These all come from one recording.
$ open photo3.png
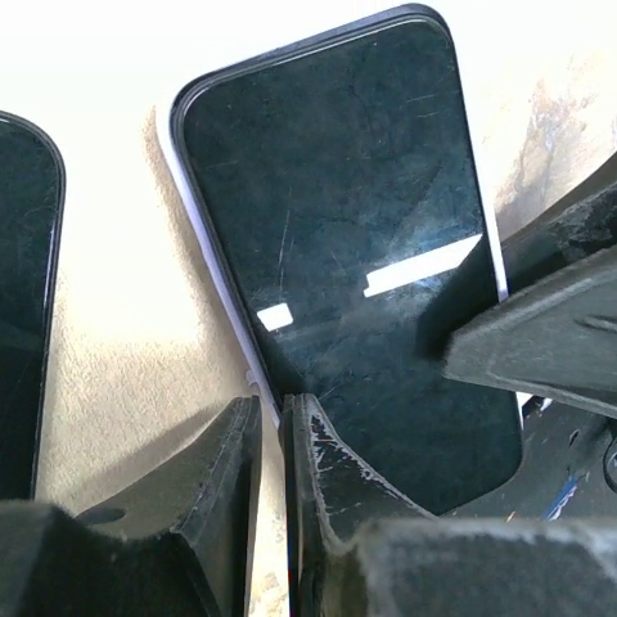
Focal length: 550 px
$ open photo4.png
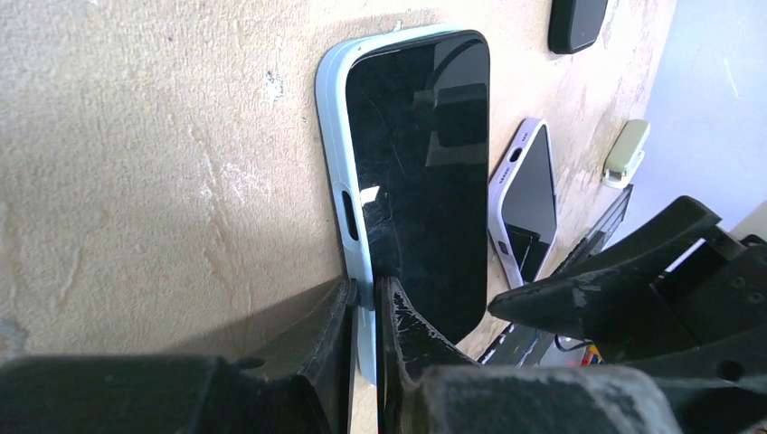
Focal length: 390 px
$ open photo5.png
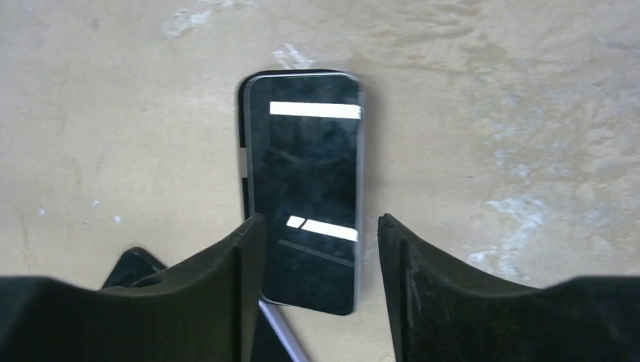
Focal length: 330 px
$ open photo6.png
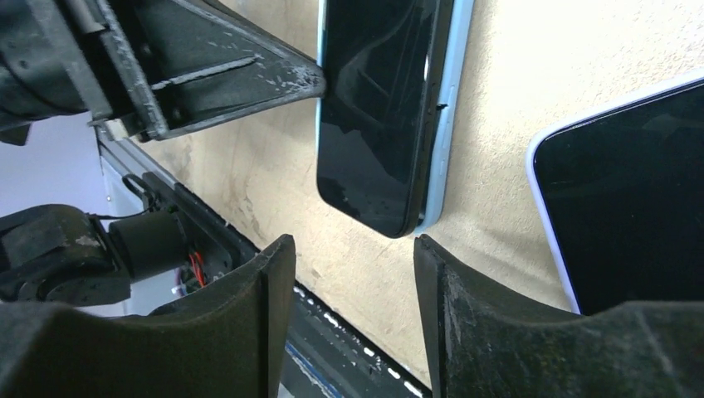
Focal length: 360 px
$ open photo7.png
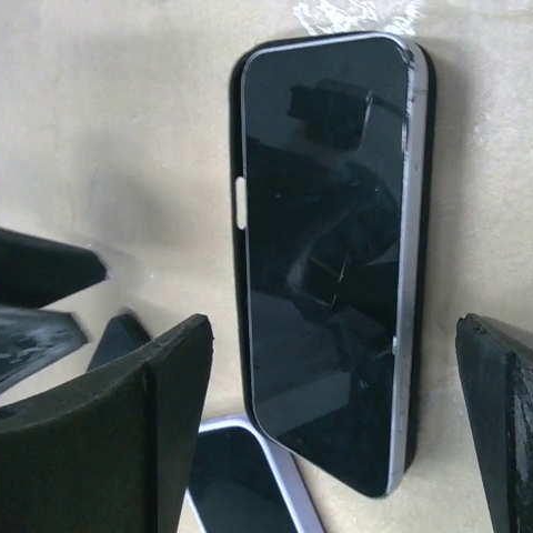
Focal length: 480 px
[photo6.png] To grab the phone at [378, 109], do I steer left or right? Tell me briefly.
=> Right.
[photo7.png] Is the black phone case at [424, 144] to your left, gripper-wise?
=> No
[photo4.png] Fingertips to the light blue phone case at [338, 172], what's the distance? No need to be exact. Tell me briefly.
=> Around 48 mm to the light blue phone case at [338, 172].
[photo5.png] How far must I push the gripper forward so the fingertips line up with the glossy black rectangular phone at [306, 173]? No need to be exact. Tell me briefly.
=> Approximately 47 mm.
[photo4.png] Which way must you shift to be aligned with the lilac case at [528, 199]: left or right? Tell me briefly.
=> That's right.
